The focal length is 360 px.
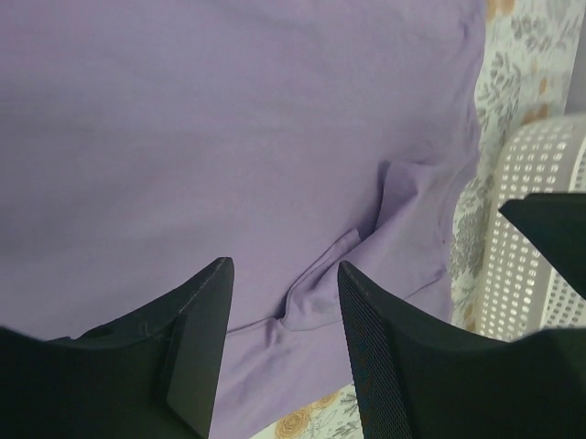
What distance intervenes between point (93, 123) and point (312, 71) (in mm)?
143

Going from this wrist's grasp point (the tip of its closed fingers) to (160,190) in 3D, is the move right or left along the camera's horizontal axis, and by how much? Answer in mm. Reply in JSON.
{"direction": "left", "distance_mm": 70}

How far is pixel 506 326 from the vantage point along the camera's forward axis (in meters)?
0.437

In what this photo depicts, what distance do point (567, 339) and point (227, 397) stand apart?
27.6cm

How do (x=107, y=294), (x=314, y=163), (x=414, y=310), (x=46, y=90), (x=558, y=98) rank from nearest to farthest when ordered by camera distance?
(x=414, y=310) → (x=46, y=90) → (x=107, y=294) → (x=314, y=163) → (x=558, y=98)

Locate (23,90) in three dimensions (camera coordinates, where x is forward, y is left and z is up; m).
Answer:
(0.159, 0.118, 0.060)

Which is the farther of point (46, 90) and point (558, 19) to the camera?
point (558, 19)

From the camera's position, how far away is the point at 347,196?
0.292 m

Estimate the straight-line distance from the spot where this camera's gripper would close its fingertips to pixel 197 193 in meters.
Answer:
0.094

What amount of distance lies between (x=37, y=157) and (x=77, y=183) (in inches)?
0.80

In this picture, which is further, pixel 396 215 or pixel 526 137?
pixel 526 137

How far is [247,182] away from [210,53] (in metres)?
0.079

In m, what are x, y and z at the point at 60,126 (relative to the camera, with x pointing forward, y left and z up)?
(0.170, 0.108, 0.046)

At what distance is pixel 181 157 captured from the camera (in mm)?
207

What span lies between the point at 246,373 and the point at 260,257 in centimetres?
9.4

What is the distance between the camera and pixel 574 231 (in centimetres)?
22.8

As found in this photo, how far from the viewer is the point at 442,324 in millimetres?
80

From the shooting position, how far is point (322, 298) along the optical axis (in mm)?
303

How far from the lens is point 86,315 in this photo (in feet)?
0.647

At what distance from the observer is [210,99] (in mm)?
209

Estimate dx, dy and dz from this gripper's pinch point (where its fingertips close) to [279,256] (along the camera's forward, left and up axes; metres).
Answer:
(0.117, 0.003, -0.007)

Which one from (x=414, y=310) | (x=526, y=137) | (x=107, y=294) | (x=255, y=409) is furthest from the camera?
(x=526, y=137)

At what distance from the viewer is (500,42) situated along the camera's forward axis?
0.371 meters

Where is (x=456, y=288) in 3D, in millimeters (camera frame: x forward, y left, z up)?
(448, -214, -82)

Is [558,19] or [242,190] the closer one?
[242,190]

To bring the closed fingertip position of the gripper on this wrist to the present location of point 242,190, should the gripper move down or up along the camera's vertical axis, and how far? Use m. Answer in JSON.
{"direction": "up", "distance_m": 0.039}

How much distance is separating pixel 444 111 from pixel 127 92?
0.285 meters
